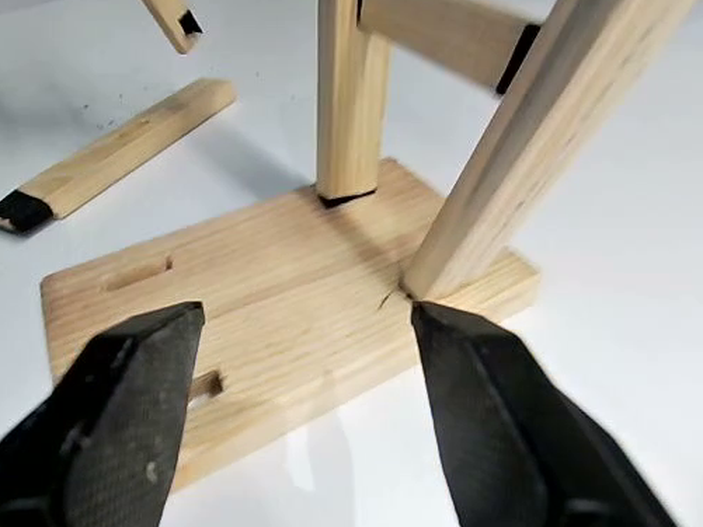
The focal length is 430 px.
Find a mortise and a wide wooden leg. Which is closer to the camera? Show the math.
Mortise: at (134, 275), depth ≈ 23.5 cm
Wide wooden leg: at (352, 58), depth ≈ 20.9 cm
Depths: 20.9 < 23.5
Closer to the camera: wide wooden leg
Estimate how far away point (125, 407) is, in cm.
6.7
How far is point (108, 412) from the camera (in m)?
0.062
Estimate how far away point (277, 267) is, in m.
0.230
